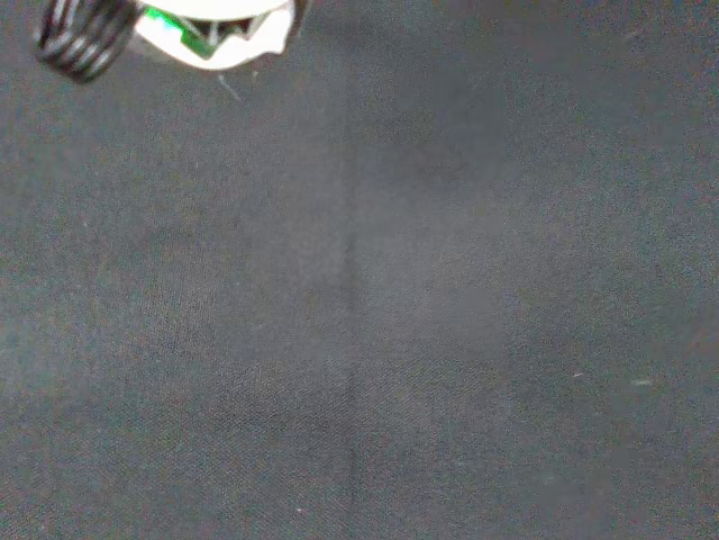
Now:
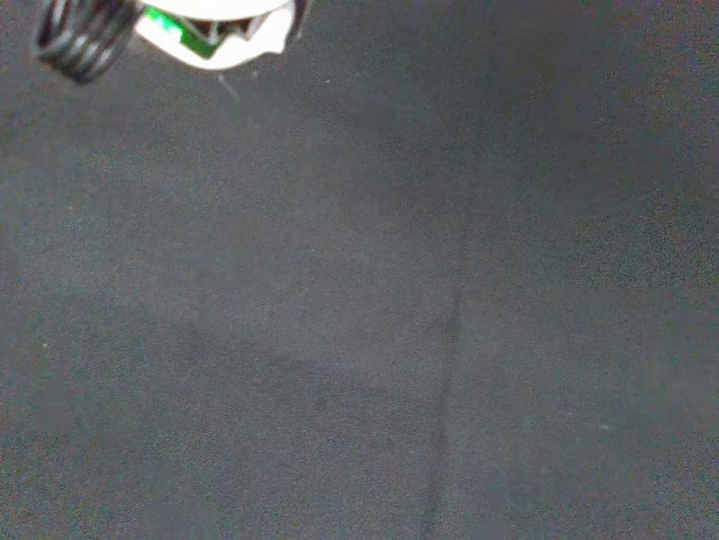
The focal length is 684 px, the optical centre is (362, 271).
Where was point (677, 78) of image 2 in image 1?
out of view
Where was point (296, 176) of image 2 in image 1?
[53, 140]
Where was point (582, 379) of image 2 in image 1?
[579, 329]
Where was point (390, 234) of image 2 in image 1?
[223, 189]
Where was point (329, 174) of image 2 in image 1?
[111, 127]
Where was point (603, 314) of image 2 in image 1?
[594, 225]
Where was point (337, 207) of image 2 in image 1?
[128, 169]
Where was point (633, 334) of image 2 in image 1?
[648, 243]
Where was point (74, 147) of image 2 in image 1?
out of view
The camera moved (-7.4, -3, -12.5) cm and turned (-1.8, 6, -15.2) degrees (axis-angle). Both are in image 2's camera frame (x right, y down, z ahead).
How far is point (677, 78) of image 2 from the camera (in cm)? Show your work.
Match in image 1: out of view, so can't triangulate
Depth ≈ 50.4 cm
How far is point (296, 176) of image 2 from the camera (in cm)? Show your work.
Match in image 1: (53, 140)
Lens distortion: small
With the camera's turn undone = (53, 140) rotated by (1.8, -6, 15.2) degrees = (12, 19)
Disparity in x = 12 − 296 = -284 px
Pixels from centre = 12 − 362 = -350 px
Depth = (focal length × move right − pixels from centre × move ahead) ÷ disparity = (684 × (-7.4) − (-350) × (-12.5)) ÷ (-284) = (-5061.6 − 4375) ÷ (-284) = -9436.6 ÷ (-284) = 33.2 cm
